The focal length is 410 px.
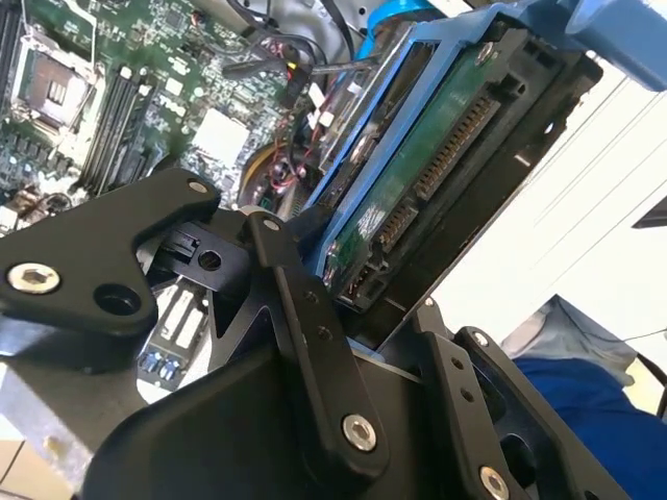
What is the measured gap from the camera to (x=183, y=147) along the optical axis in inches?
17.40

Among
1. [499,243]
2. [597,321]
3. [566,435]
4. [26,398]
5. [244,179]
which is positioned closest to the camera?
[26,398]

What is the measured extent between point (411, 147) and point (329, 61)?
1.093ft

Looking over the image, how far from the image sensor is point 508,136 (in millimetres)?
96

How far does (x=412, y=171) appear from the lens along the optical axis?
0.107 metres

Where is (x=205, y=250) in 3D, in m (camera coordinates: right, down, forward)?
(-0.032, 0.001, 0.106)

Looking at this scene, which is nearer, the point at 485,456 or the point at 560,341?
the point at 485,456

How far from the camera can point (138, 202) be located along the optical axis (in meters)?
0.092

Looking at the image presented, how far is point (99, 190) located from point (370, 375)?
470mm

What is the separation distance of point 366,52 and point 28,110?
36.2cm

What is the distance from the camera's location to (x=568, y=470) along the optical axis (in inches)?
3.31

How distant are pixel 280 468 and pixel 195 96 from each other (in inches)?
16.59

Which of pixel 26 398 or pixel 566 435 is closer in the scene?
pixel 26 398

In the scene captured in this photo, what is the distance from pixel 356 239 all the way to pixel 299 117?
30.2 centimetres

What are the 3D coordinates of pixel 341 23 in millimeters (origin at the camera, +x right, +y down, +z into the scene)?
(7, -170, 311)

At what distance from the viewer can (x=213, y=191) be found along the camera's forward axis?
110mm

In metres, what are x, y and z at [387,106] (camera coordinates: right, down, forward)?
(0.021, -0.052, 0.153)

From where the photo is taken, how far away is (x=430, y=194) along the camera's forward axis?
10.4 cm

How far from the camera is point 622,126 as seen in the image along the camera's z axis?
442mm

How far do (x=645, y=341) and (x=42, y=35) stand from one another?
3.548 ft

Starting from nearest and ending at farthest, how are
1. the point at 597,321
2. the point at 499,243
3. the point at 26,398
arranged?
the point at 26,398, the point at 499,243, the point at 597,321

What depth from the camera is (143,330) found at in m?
0.066

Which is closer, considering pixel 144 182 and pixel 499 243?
pixel 144 182
